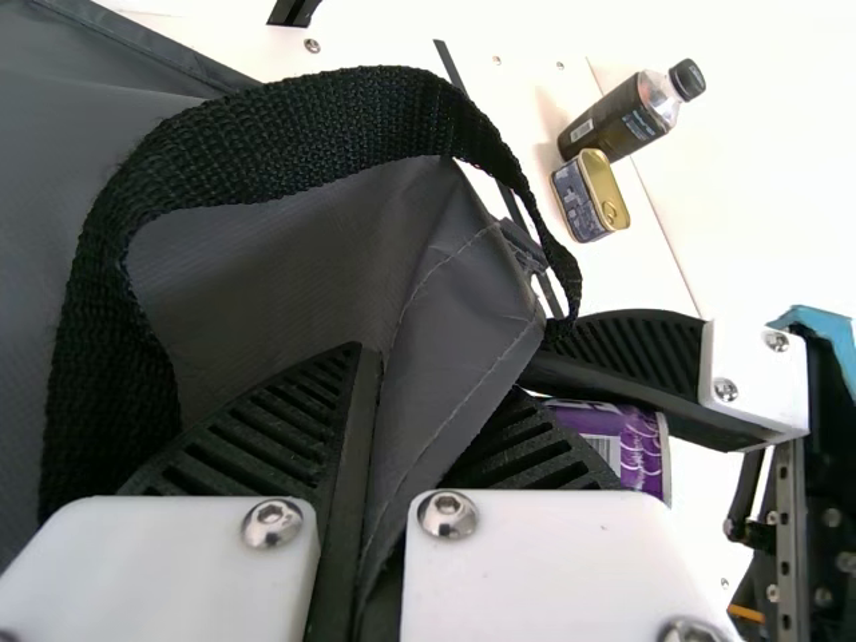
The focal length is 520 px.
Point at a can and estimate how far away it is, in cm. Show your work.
Pixel: (586, 190)
Endpoints: (574, 158), (605, 235)
Span in the image = sqrt((605 - 574)^2 + (235 - 158)^2) = 83 px
Physical span: about 9.2 cm
Distance = focal length * physical span / span in the image = 520 * 9.2 / 83 = 57.6 cm
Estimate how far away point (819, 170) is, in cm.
59.1
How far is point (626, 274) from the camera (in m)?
0.646
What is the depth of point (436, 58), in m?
0.548
